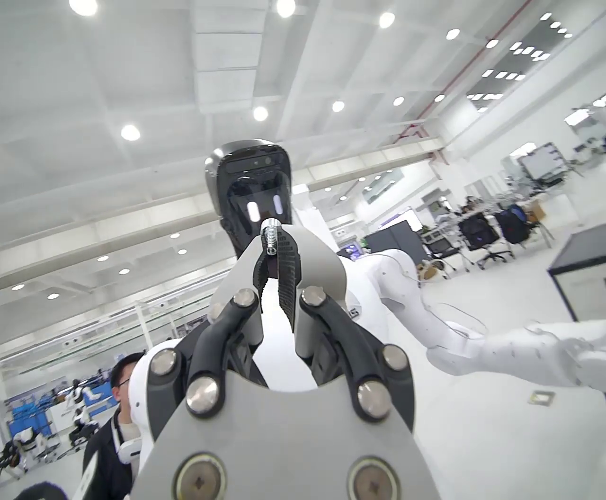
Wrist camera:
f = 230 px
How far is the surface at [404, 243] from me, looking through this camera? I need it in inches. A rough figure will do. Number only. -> 156
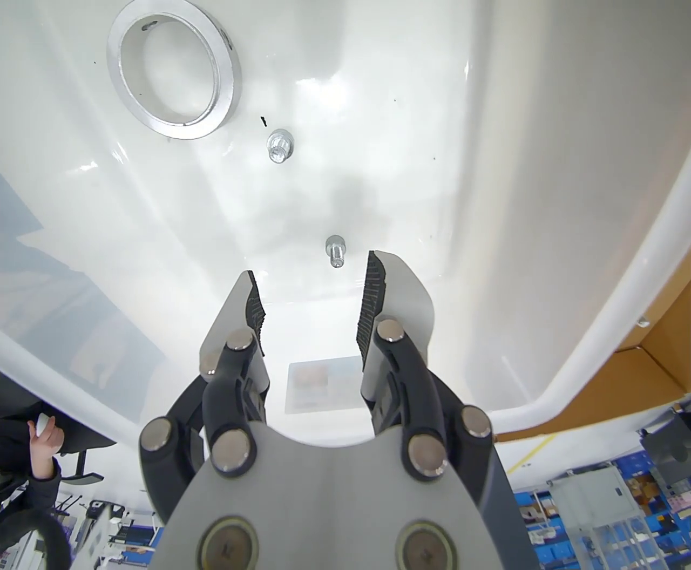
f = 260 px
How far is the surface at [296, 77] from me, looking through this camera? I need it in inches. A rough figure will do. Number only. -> 4
